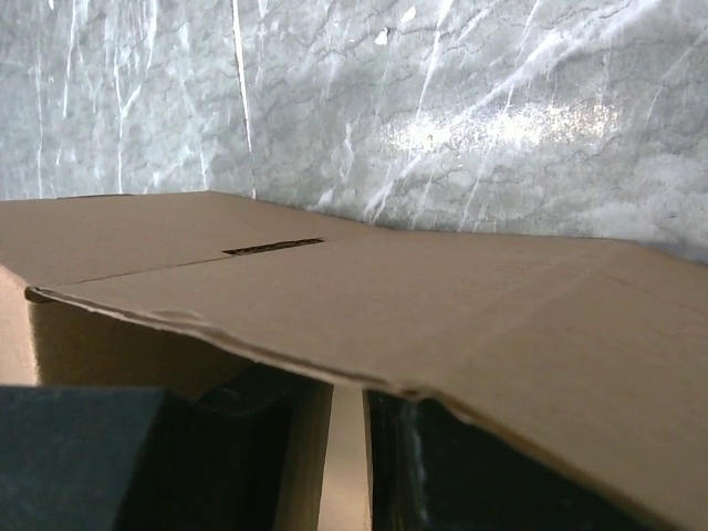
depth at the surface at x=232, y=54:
17 centimetres
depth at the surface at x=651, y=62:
9 centimetres
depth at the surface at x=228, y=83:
18 centimetres
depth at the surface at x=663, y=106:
9 centimetres
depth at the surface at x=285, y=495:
7 centimetres
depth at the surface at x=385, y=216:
14 centimetres
